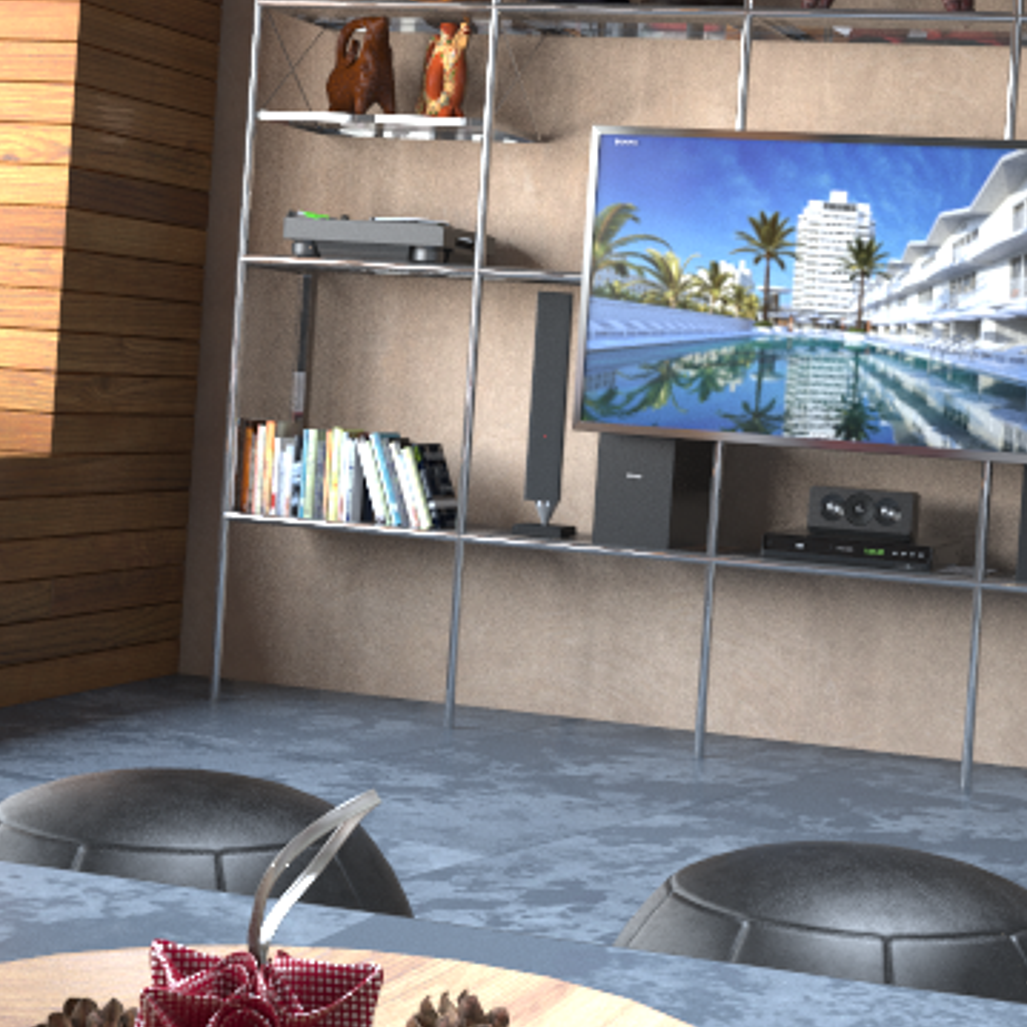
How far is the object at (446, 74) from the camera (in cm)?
566.6
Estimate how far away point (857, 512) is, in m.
5.318
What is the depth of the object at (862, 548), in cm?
536.3
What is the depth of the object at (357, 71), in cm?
572.3
